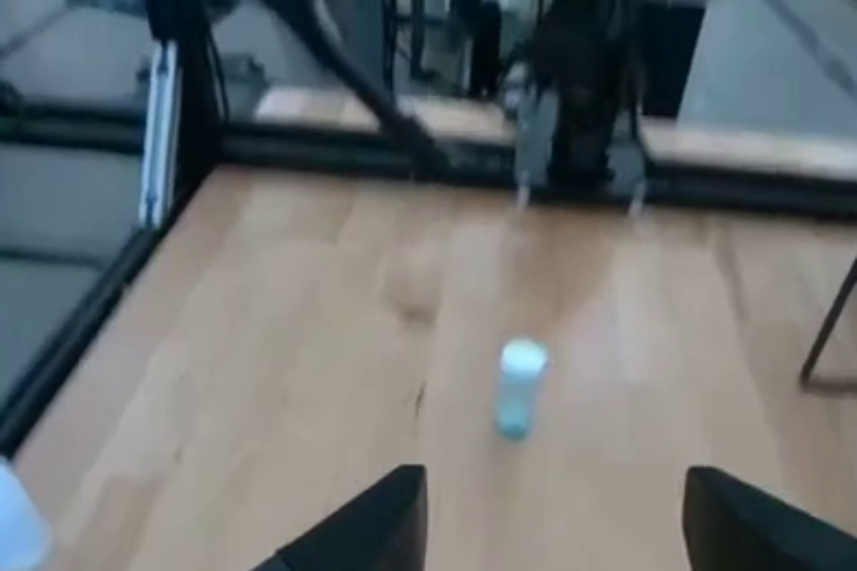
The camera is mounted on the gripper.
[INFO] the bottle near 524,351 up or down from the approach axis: down
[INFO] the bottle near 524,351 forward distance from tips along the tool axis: 31.1 cm
